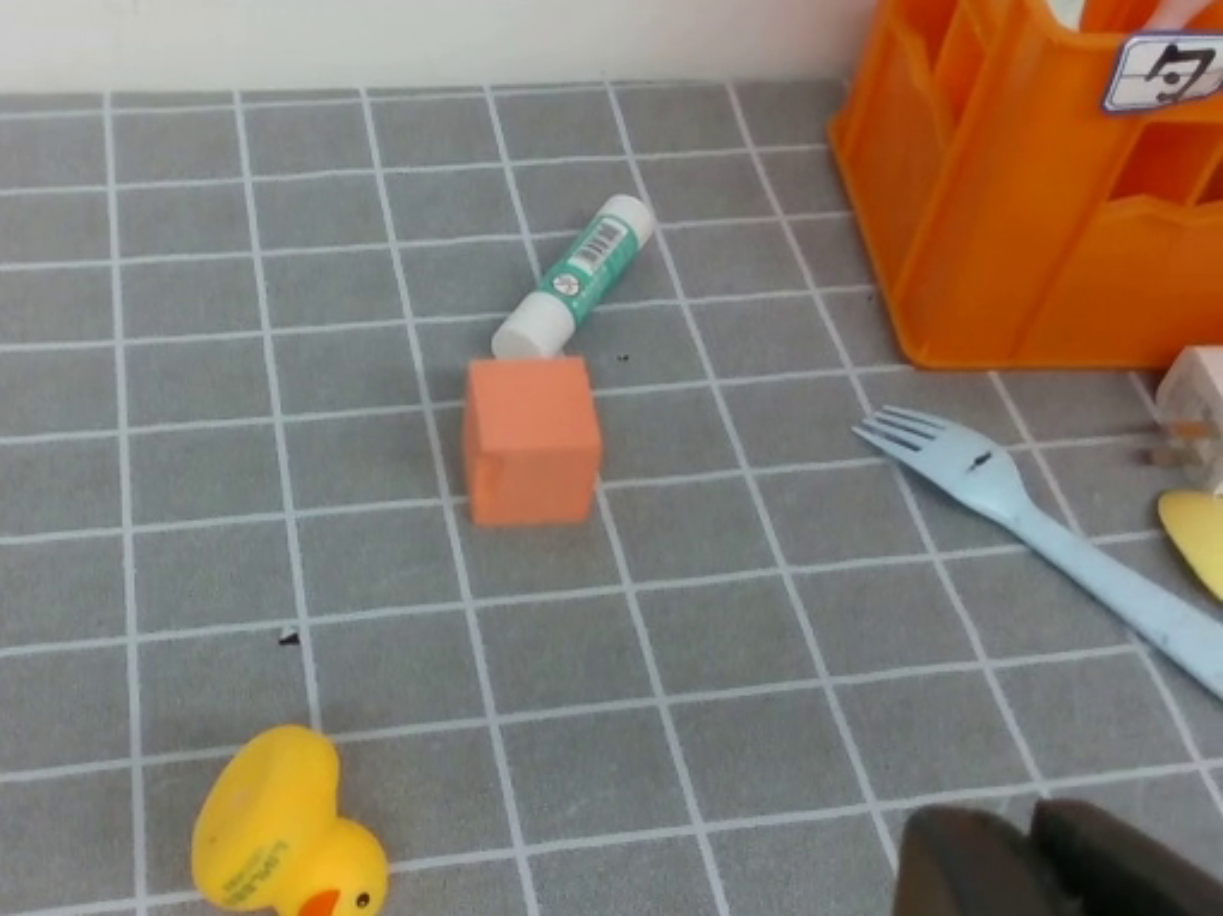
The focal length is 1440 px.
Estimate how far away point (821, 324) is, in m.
0.517
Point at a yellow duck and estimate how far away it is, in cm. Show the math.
Position in the image: (276, 845)
Opposite edges: (207, 797), (384, 859)
Size in pixels = √((384 − 207)² + (859 − 797)²) = 188 px
True size ≈ 4.7 cm
Depth = focal length × true size ÷ size in pixels = 1440 × 4.7 ÷ 188 = 36.0 cm
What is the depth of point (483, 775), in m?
0.400
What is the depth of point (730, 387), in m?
0.496
